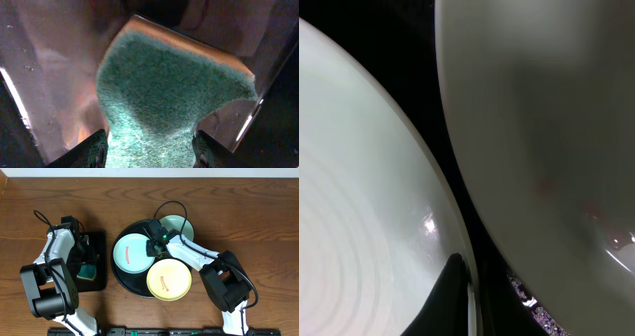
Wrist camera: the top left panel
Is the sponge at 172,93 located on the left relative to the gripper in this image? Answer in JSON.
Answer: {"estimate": false}
